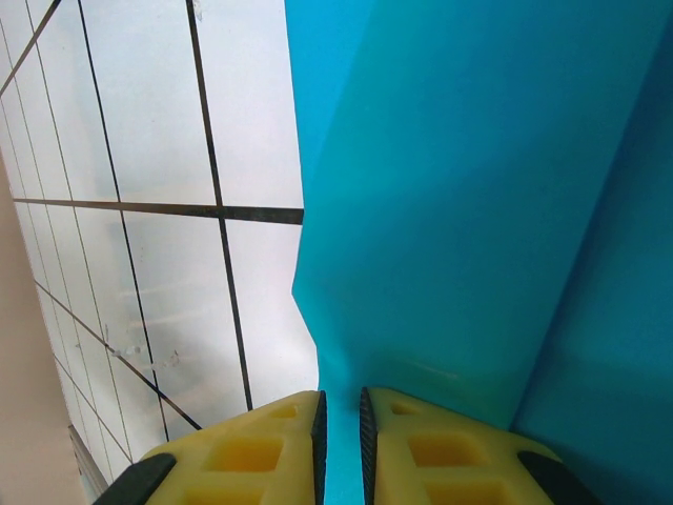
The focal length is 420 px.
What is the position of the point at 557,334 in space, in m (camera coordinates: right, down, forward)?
(0.033, 0.011, 0.061)

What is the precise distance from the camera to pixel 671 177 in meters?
0.05

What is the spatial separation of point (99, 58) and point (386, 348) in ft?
0.59

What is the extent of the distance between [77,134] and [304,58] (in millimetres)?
199

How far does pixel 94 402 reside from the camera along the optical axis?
0.39 m

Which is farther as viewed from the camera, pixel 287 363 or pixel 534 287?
pixel 287 363

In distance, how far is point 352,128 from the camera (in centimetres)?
8.0

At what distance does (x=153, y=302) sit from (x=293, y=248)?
0.396ft

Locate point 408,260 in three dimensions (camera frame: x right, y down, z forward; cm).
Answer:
(1.3, 0.1, 7.7)

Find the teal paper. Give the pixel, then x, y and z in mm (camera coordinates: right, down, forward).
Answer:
(473,189), at (22, -11, 65)

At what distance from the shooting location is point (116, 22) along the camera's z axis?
15.6cm

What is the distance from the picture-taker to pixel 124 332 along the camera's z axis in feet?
0.81

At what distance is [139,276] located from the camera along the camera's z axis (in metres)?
0.20

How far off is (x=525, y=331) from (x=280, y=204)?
2.55 inches

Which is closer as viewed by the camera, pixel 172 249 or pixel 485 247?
pixel 485 247

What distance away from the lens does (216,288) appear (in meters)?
0.14

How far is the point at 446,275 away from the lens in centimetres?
7.2

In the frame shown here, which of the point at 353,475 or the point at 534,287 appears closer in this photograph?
the point at 534,287
